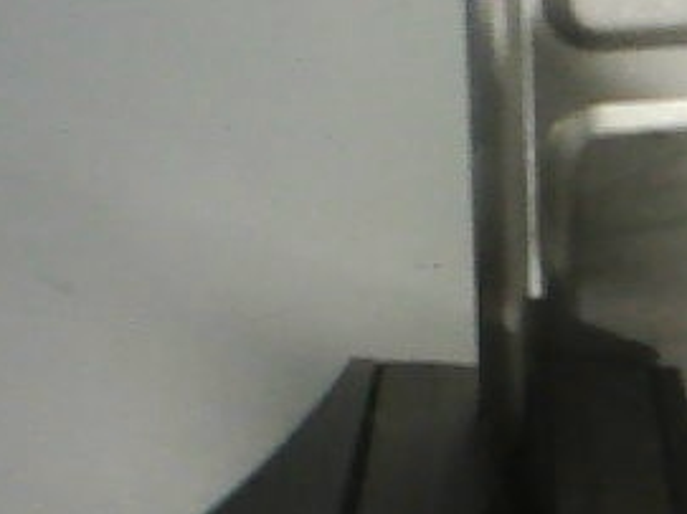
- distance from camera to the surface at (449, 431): 0.099 meters
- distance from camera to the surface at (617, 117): 0.117 meters
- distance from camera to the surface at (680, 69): 0.116 meters
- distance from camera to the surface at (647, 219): 0.125 meters
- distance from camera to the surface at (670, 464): 0.090 meters
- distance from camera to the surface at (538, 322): 0.111 meters
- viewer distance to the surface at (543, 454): 0.091 meters
